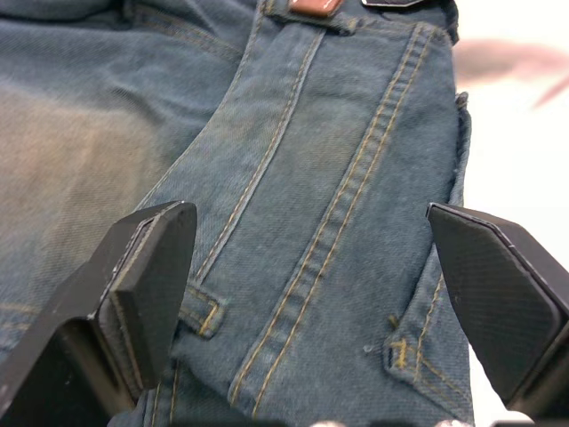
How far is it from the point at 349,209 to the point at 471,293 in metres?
0.08

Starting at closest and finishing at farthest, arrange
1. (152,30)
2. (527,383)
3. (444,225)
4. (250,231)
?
(527,383)
(444,225)
(250,231)
(152,30)

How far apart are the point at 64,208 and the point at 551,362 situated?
0.16 meters

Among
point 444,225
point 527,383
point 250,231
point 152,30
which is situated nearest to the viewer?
point 527,383

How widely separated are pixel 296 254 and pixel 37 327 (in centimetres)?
10.0

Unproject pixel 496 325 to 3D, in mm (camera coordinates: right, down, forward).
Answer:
(45, 24, 73)

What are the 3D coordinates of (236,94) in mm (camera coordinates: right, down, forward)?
(-26, -64, 189)

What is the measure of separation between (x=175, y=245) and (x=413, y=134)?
0.14 m

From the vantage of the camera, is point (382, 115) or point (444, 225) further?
point (382, 115)

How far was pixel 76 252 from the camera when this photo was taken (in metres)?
0.14

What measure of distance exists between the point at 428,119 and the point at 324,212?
0.08m

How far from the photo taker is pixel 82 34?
197 millimetres

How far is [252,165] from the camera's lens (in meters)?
0.17

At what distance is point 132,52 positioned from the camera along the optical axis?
200 millimetres

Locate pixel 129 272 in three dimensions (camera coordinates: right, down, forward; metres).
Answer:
(-0.028, 0.011, 0.062)

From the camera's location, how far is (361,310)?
13.5 centimetres

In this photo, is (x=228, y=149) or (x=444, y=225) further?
(x=228, y=149)

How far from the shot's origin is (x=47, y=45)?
7.50 inches

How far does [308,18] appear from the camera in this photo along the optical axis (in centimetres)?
20.2

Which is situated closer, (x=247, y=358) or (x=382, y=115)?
(x=247, y=358)

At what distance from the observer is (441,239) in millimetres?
97

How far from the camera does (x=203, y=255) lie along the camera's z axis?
141 millimetres

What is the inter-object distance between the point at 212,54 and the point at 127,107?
64 mm
